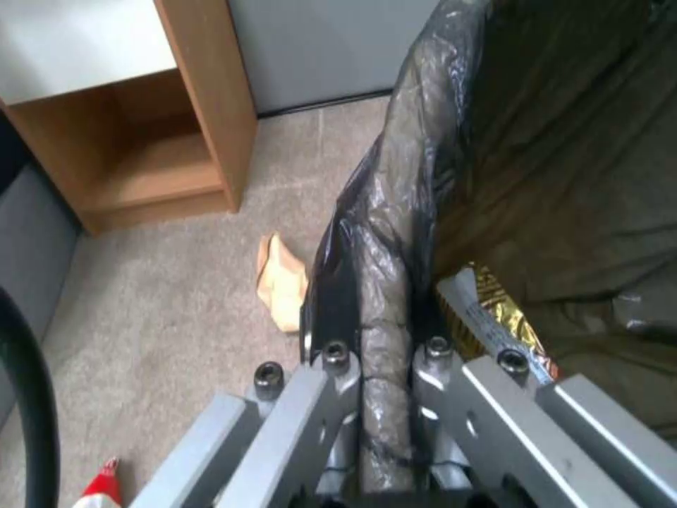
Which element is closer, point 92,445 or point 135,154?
point 92,445

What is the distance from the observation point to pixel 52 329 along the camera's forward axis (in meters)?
0.726

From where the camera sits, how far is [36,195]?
0.743 meters

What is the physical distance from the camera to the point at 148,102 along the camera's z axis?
3.309ft

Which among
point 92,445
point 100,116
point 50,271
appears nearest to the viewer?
point 92,445

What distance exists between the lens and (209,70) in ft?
2.433

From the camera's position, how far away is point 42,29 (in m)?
0.599

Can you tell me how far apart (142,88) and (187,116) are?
0.421 ft

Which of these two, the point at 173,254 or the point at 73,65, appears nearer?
the point at 73,65

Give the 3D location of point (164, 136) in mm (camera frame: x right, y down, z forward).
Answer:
(-483, -259, 974)

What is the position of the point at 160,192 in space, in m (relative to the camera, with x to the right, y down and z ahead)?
(-0.426, -0.121, 0.839)

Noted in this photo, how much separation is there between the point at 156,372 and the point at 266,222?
328 mm

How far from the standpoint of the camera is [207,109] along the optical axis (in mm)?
726

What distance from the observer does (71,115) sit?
2.705 ft

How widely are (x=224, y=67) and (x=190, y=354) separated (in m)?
0.508

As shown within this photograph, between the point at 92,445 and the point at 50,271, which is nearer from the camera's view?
the point at 92,445

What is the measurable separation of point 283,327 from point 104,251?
0.525 meters

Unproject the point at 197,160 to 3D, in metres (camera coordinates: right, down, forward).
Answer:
(-0.357, -0.190, 0.887)

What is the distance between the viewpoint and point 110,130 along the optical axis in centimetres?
95.0

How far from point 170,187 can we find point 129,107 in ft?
1.092

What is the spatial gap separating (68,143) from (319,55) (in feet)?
2.079

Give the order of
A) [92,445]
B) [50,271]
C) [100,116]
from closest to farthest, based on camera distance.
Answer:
[92,445], [50,271], [100,116]

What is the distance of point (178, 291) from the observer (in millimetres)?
741
